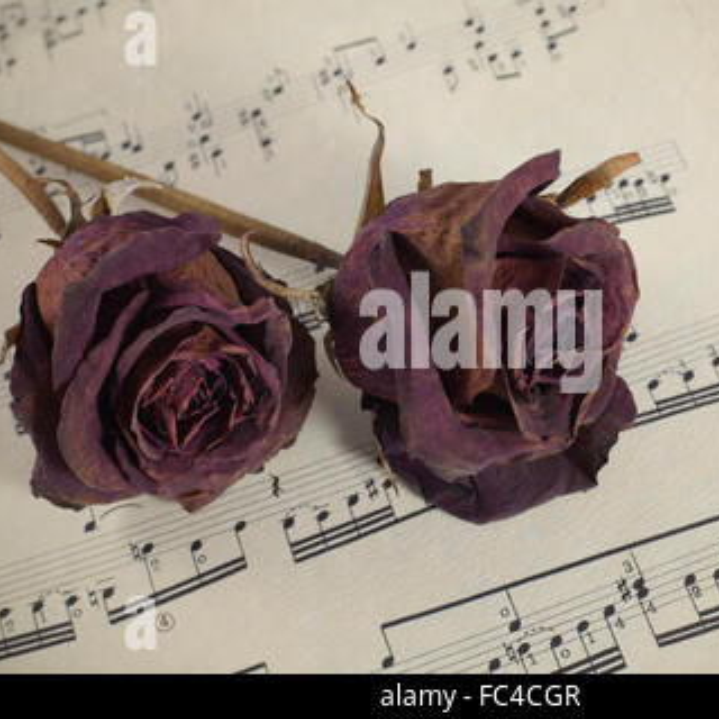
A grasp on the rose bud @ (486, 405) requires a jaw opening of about 5.0 centimeters.
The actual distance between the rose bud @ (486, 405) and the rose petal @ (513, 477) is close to 2.4 centimeters.
